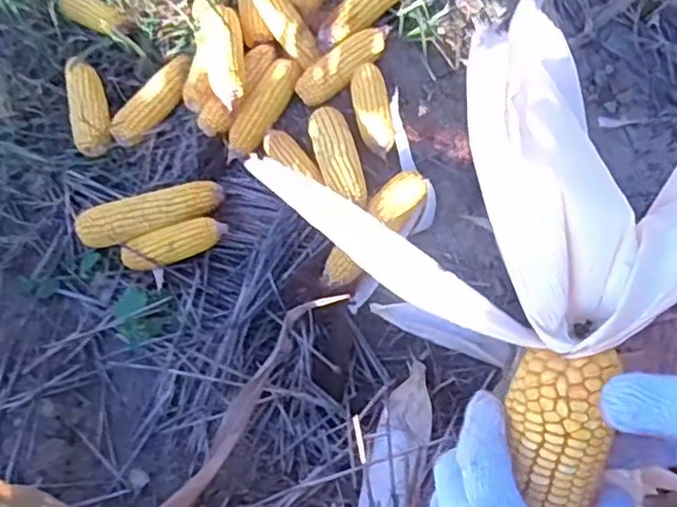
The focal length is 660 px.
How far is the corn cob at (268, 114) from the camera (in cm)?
98.8
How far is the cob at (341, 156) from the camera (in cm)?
90.5
